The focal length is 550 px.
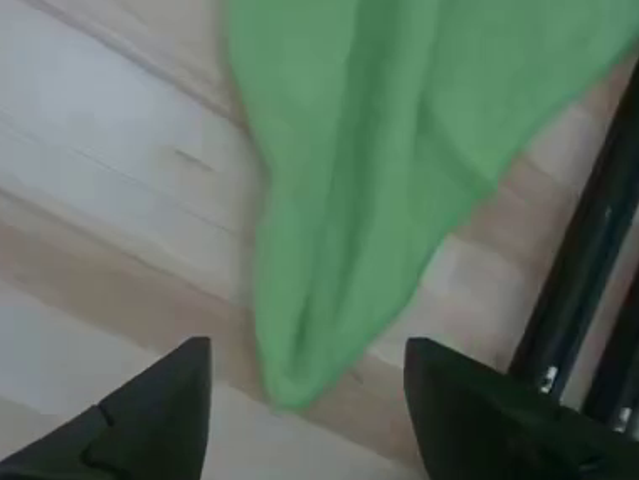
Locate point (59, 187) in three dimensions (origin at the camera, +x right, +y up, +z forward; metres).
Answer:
(-0.117, 0.024, 0.235)

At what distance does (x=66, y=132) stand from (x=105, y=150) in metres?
0.019

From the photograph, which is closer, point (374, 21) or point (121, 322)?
point (121, 322)

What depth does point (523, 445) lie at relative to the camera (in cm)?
6.9

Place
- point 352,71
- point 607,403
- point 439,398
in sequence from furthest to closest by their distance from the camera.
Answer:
point 607,403, point 352,71, point 439,398

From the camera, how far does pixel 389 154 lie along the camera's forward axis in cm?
27.6

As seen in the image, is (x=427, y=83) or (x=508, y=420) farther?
(x=427, y=83)

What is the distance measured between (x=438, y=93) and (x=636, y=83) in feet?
0.474

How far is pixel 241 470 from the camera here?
263 mm

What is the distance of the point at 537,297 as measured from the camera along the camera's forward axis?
0.330 metres

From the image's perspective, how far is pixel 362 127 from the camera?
277 millimetres

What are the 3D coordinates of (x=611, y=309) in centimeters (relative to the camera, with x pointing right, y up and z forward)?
(17.0, -4.1, 33.9)

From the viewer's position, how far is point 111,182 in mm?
244

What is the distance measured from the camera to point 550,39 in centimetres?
32.7

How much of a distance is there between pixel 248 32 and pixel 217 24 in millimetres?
16

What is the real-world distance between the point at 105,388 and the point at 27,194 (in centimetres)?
9.4

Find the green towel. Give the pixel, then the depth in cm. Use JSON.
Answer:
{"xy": [392, 142], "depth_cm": 27.6}

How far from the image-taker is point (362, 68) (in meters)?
0.279
